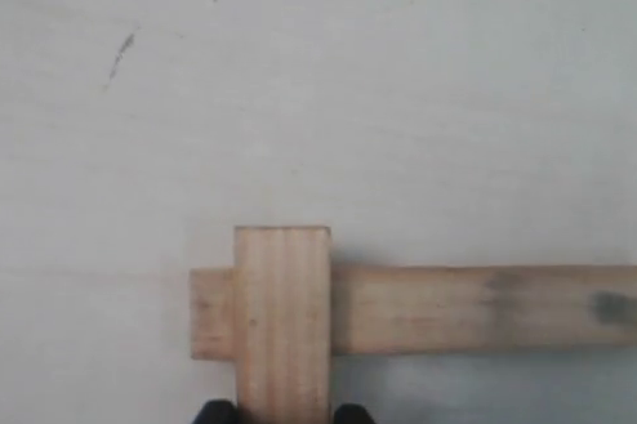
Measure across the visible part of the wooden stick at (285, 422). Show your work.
True span ~ 1.6 cm
Edges: (239, 422), (328, 422)
Span in the image = 328 - 239 = 89 px
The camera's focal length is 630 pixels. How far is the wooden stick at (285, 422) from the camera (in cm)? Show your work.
Distance = focal length * true span / span in the image = 630 * 1.6 / 89 = 11.3 cm
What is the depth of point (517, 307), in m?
0.126
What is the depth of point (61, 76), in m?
0.136
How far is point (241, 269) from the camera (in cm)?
11.1
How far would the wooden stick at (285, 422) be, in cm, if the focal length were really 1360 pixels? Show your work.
Distance = focal length * true span / span in the image = 1360 * 1.6 / 89 = 24.4 cm
